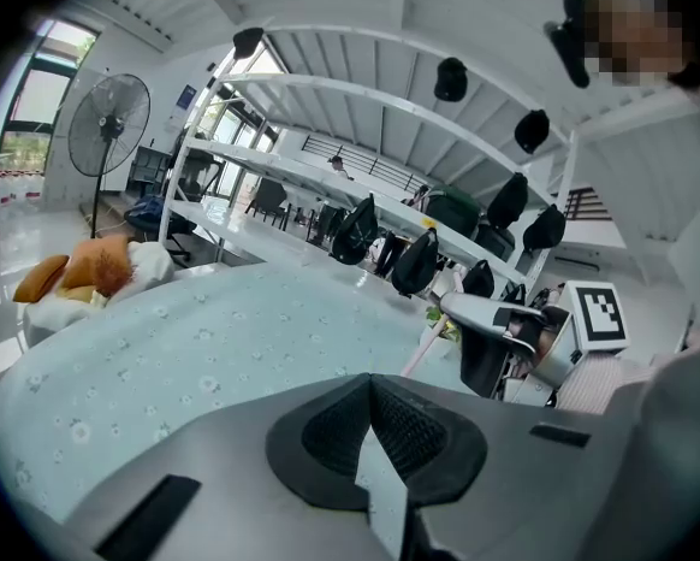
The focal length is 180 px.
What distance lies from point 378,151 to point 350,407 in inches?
53.88

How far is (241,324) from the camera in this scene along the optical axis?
0.926 ft

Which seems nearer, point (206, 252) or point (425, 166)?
point (425, 166)

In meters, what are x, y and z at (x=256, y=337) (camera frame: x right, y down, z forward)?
(-0.152, 0.091, 0.272)

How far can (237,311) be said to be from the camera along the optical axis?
30.7cm

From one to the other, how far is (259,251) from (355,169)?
5557mm

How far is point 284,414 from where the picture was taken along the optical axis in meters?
0.063

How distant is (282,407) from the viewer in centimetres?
6.8

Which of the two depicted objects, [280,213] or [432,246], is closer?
[432,246]

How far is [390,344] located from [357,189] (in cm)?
55.2

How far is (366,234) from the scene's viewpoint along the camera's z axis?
63.1 centimetres

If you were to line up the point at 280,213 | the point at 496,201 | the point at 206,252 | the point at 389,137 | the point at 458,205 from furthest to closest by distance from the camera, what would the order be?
1. the point at 280,213
2. the point at 206,252
3. the point at 389,137
4. the point at 458,205
5. the point at 496,201

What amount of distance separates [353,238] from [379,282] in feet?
1.606

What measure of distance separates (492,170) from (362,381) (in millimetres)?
1060

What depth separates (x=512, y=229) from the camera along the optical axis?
900mm

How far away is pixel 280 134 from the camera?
5.167 meters

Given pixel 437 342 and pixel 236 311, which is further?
pixel 437 342

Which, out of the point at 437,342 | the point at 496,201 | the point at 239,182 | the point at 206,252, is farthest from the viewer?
the point at 206,252

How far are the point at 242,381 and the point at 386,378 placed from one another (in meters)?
0.194

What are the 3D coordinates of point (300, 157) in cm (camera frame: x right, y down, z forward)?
(-169.2, -407.4, 532.7)

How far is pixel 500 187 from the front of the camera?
731 millimetres

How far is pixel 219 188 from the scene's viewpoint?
173.33 inches

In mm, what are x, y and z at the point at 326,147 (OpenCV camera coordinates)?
(-811, -4292, 5157)
